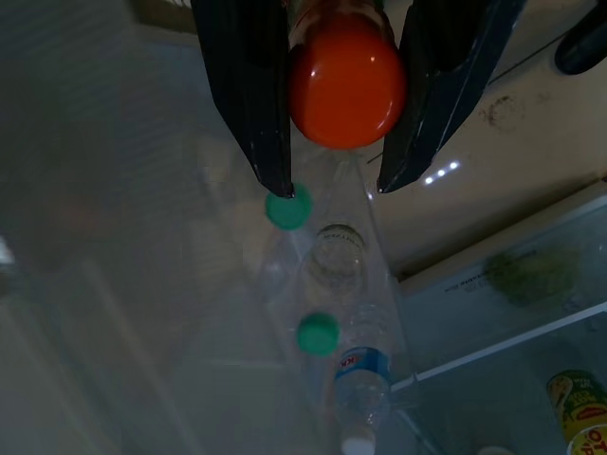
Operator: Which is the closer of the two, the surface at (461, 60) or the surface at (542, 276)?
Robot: The surface at (461, 60).
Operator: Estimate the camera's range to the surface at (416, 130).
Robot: 7.6cm.
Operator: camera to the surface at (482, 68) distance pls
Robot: 6.7cm.
